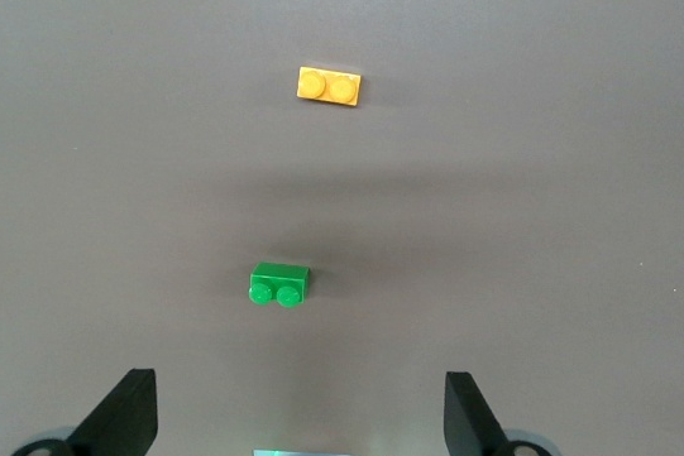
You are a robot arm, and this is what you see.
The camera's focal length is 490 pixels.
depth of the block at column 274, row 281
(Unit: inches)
22.1 inches
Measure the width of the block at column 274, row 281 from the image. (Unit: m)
0.065 metres
